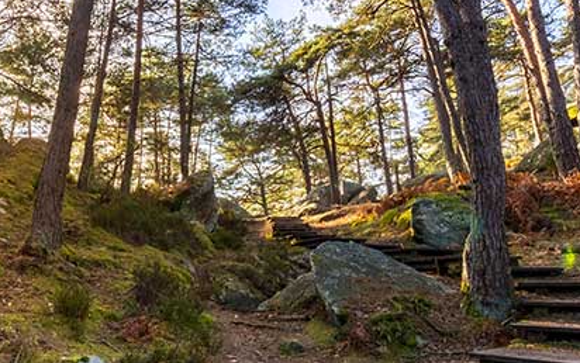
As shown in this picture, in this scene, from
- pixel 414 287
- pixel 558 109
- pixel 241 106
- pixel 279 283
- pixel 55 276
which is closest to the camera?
pixel 55 276

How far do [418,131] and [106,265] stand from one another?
34.5 meters

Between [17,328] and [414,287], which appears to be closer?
[17,328]

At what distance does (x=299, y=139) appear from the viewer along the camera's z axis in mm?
25354

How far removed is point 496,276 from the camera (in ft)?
19.3

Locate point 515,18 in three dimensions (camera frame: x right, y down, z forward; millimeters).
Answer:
(5617, -4268, 13214)

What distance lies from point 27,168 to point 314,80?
16118 millimetres

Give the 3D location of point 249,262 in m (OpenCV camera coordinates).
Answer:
(-0.96, 1.74, 10.11)

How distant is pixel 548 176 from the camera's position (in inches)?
547

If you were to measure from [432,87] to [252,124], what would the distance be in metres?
8.46

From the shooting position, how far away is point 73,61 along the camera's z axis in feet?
19.7

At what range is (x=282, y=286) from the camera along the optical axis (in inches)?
358

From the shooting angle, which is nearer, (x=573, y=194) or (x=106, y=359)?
(x=106, y=359)

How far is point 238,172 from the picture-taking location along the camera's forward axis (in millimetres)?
32746

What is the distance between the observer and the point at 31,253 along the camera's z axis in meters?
5.40

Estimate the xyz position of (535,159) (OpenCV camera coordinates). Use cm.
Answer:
(679, -70, 1509)

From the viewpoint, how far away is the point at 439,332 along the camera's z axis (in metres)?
5.72

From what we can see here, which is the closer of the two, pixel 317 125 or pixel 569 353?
pixel 569 353

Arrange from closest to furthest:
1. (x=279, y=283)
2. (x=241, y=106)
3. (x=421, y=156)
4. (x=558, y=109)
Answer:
(x=279, y=283)
(x=558, y=109)
(x=241, y=106)
(x=421, y=156)

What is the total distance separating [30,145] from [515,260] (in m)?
11.6

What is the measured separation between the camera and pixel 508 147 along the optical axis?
49986mm

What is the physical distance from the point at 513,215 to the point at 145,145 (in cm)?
1769

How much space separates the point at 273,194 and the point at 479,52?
30.9 metres
